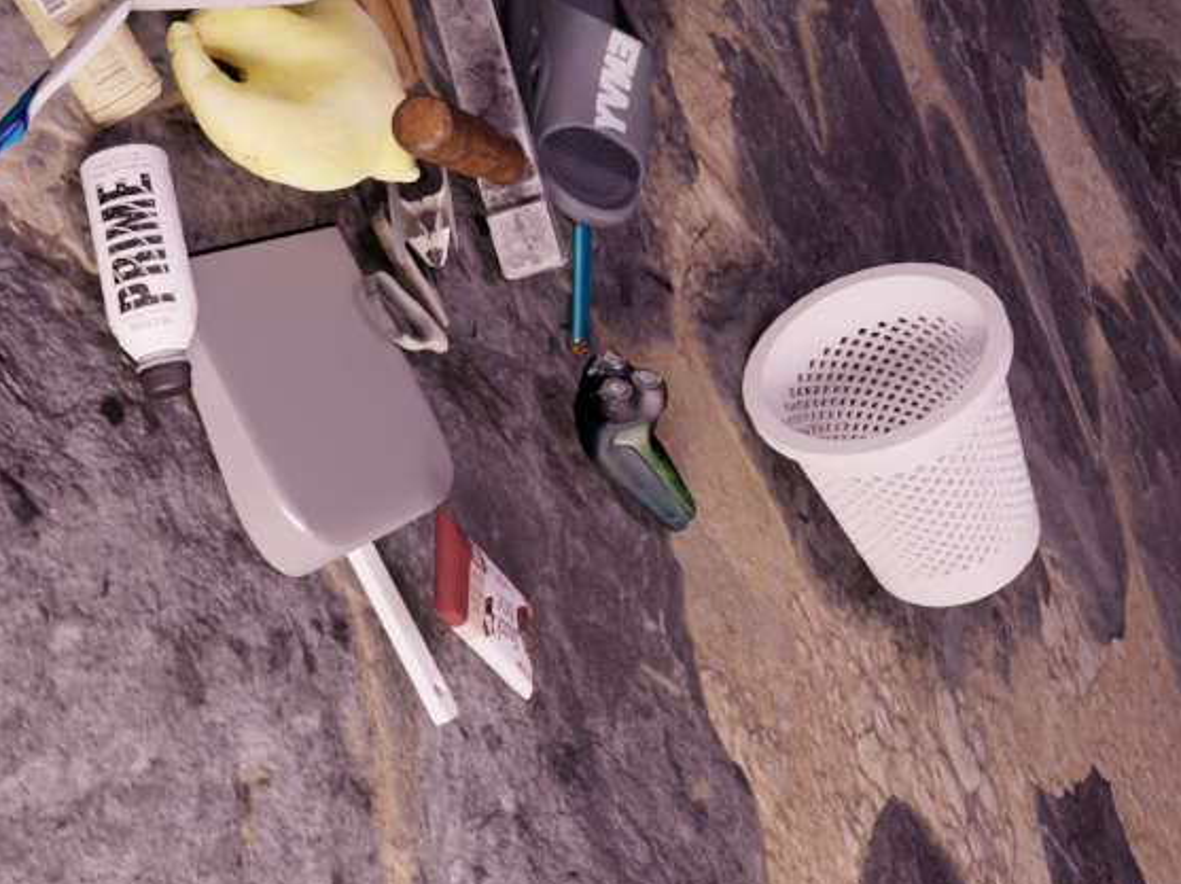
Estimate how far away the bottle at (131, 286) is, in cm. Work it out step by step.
Edges: (120, 145), (170, 396)
Real size across the view: about 11.8 cm
Apparent size = sqrt((170 - 120)^2 + (396 - 145)^2) = 256 px
Focal length: about 1950 px
Depth = focal length * real size / apparent size = 1950 * 11.8 / 256 = 89.9 cm
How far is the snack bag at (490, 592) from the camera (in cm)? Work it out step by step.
Edges: (441, 507), (528, 700)
Real size across the view: about 11.0 cm
Apparent size = sqrt((528 - 441)^2 + (700 - 507)^2) = 212 px
Depth = focal length * real size / apparent size = 1950 * 11.0 / 212 = 101.2 cm
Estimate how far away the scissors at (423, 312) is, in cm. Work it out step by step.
Edges: (432, 189), (487, 407)
Real size across the view: about 12.6 cm
Apparent size = sqrt((487 - 432)^2 + (407 - 189)^2) = 225 px
Depth = focal length * real size / apparent size = 1950 * 12.6 / 225 = 109.2 cm
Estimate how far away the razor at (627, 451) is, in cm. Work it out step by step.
Edges: (614, 351), (657, 523)
Real size across the view: about 11.0 cm
Apparent size = sqrt((657 - 614)^2 + (523 - 351)^2) = 177 px
Depth = focal length * real size / apparent size = 1950 * 11.0 / 177 = 121.2 cm
